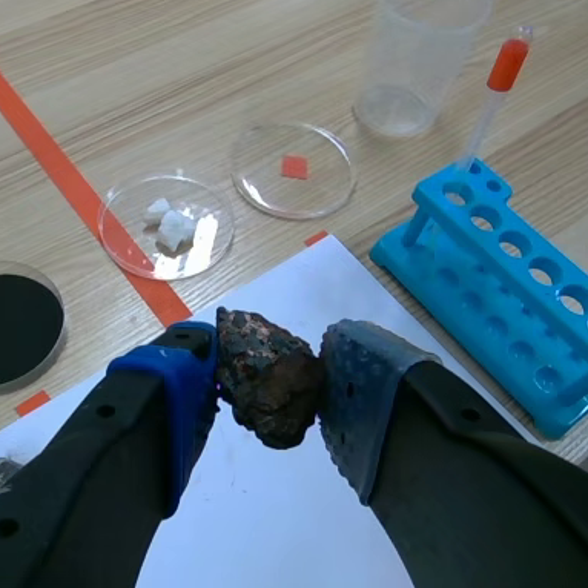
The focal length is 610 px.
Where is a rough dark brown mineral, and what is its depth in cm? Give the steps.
Location: (267, 379)
Edges: (215, 377), (323, 380)
Span in the image = √((323 - 215)² + (380 - 377)²) = 108 px
Real span ≈ 2.5 cm
Distance from the camera = focal length × real span / span in the image = 610 × 2.5 / 108 = 14.1 cm
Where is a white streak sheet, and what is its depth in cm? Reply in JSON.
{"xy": [275, 547], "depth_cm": 31.8}
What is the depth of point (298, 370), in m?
0.137
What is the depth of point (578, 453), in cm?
35.3
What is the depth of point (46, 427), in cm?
34.3
